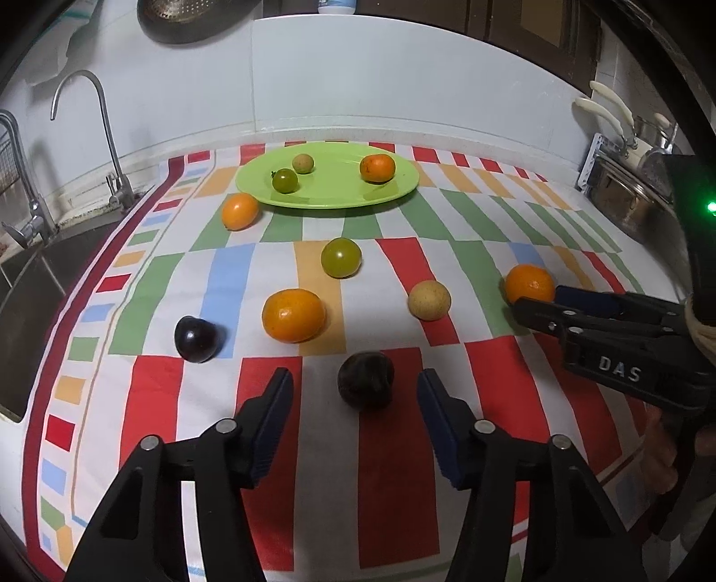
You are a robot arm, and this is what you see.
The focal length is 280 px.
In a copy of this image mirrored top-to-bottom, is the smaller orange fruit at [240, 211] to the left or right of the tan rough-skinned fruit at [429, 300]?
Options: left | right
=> left
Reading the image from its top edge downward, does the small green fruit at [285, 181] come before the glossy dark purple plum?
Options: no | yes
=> yes
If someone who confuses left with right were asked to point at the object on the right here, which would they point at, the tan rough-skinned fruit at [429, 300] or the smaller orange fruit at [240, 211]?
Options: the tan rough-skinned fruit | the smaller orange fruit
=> the smaller orange fruit
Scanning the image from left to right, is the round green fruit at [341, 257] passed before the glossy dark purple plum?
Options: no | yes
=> no
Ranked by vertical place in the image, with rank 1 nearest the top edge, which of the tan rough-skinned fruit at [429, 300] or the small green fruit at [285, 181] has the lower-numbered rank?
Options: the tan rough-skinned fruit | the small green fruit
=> the small green fruit
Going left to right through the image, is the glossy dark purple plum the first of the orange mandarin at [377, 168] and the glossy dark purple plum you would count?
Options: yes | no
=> yes
